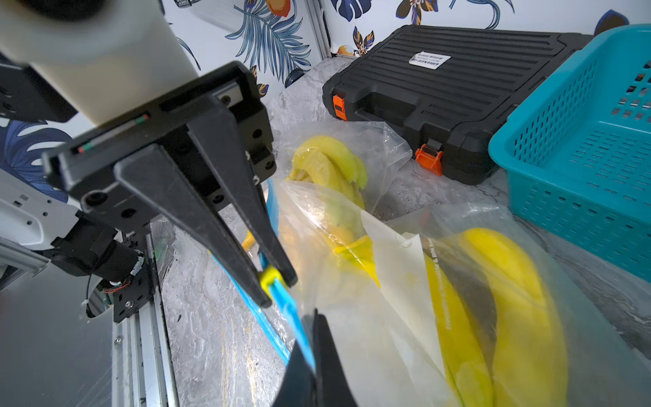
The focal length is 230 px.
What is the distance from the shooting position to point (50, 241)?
0.328m

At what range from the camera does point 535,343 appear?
192 mm

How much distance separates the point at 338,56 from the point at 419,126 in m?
0.573

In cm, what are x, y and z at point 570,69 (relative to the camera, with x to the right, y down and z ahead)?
(29.9, -14.2, 26.7)

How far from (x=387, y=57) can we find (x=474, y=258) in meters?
0.410

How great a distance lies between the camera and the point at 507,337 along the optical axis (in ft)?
0.657

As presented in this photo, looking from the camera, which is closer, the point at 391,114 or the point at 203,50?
the point at 391,114

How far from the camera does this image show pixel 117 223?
3.97 inches

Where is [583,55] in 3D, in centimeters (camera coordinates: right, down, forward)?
(31.9, -15.9, 27.0)

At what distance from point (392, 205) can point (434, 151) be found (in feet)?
0.313

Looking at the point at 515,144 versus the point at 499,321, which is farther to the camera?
the point at 515,144

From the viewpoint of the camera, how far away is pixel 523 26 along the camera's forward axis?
393 mm

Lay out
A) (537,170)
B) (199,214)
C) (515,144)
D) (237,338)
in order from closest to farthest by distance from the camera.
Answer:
1. (199,214)
2. (537,170)
3. (515,144)
4. (237,338)

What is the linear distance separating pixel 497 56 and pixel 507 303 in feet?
1.160

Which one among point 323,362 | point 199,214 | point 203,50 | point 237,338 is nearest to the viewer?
point 323,362

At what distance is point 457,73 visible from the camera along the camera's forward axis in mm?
373

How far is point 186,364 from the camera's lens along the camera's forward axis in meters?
0.322

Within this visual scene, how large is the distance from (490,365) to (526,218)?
0.174 metres

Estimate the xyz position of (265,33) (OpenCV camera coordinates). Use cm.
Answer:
(-15.5, -47.4, 69.9)

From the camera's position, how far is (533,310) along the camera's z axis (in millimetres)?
202

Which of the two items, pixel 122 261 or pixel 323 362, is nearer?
pixel 323 362

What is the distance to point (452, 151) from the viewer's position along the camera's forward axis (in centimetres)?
30.7

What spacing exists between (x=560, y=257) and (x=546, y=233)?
29 millimetres
